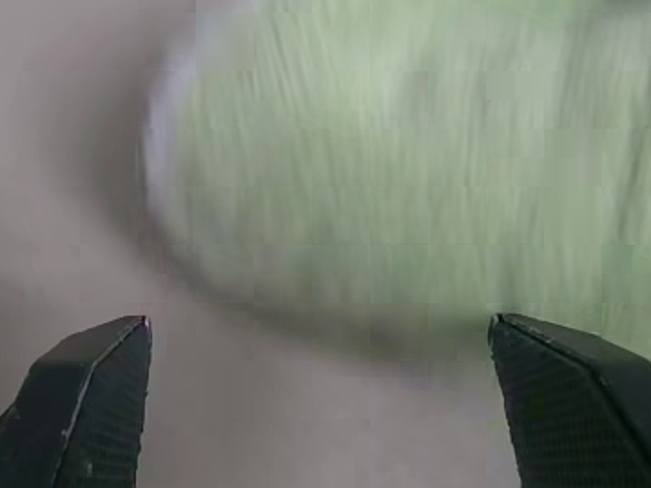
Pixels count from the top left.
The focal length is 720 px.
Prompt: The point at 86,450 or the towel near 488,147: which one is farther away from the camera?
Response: It's the towel near 488,147.

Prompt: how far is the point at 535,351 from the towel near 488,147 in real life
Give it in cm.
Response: Roughly 3.5 cm.

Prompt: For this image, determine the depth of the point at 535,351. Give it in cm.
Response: The depth is 9.1 cm.

